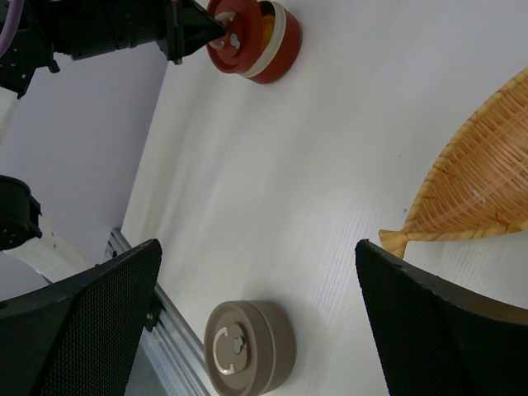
(1) Hey, is the lid at (x=233, y=37) within 200 millimetres of your fingertips right now? (yes/no)
Solution: no
(2) Please report the left/right offset of the box at (x=279, y=49) from the gripper. Use millimetres. Positive means left.
Solution: -27
(3) whats the distance gripper tips -> the brown tin at (x=248, y=346)
Use millimetres.
Solution: 276
(4) How far does the TCP still need to travel forward to reach the level of the box at (x=279, y=49) (millimetres)?
Solution: 380
